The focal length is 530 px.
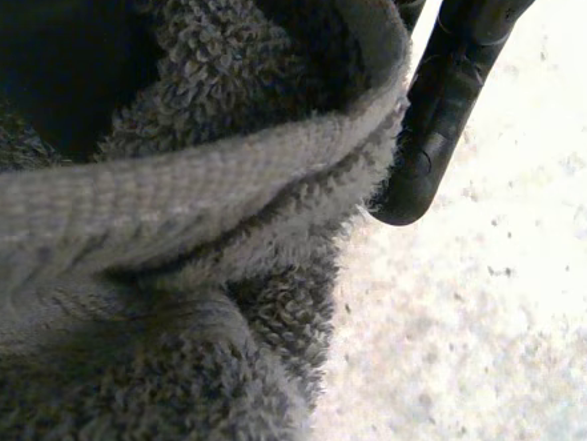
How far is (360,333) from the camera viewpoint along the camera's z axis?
61.9cm

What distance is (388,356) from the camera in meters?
0.607

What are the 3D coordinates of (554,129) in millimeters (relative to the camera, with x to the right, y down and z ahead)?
(314, -110, 665)

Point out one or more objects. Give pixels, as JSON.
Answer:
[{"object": "towel", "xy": [83, 347]}]

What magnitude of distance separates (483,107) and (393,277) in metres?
0.250

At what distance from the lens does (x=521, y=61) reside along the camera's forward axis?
0.698m

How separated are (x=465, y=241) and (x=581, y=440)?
228mm

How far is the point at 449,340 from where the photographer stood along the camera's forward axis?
23.83 inches

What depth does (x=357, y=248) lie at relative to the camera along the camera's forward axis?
2.136 feet

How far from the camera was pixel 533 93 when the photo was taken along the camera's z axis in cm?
68.2

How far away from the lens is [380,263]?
2.103ft

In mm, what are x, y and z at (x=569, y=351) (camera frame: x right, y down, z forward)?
(290, 138, 588)

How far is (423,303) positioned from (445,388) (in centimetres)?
9.4

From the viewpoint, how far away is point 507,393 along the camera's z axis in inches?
22.90

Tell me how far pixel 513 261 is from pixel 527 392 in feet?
0.461
